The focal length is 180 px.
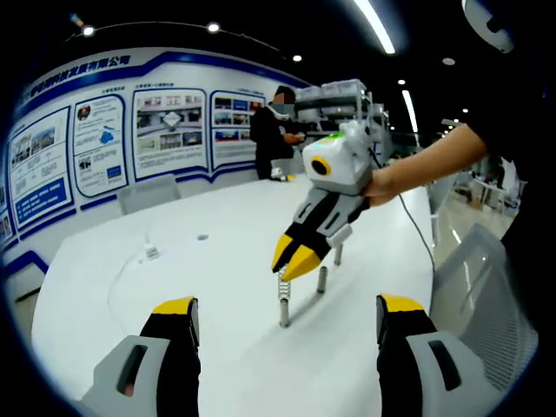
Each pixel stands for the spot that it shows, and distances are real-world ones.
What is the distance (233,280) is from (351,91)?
256.2 centimetres

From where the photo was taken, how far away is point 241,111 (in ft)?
7.629

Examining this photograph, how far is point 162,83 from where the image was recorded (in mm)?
1379

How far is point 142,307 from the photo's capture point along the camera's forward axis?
0.798 ft

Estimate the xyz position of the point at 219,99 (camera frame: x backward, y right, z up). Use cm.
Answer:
(-200.6, -85.5, 150.9)

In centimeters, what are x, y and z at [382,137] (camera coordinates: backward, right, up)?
(-299.3, 192.1, 146.1)

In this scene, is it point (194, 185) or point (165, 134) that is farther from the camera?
point (194, 185)

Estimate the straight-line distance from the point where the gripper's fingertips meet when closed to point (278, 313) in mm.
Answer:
192

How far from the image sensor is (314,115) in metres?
3.361

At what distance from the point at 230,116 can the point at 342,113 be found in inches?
86.46

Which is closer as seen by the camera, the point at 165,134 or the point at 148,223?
the point at 148,223

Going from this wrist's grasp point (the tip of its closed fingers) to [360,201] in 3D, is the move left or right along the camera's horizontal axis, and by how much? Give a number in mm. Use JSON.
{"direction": "right", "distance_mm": 87}

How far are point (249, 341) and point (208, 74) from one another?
268.5cm

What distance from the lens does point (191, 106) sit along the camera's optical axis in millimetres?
1768

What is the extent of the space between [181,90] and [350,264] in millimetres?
2415

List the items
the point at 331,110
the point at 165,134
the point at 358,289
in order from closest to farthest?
the point at 358,289, the point at 165,134, the point at 331,110

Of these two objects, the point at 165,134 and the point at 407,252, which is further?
the point at 165,134

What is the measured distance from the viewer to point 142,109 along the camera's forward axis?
1325 millimetres

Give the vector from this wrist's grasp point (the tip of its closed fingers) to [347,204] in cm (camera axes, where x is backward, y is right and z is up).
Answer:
(-9.6, 7.2, 6.9)

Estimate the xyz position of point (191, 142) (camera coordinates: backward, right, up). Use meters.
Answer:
(-1.934, -1.125, 0.856)

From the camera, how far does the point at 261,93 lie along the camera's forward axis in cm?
245.0

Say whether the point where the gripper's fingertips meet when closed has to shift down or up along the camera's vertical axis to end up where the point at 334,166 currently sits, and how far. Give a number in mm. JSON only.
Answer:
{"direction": "up", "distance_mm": 111}

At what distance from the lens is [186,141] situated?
1.875 m

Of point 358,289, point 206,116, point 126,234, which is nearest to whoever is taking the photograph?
point 358,289

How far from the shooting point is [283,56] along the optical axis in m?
2.457

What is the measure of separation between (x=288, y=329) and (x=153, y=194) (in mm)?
1066

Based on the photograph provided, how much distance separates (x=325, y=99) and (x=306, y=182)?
182.4cm
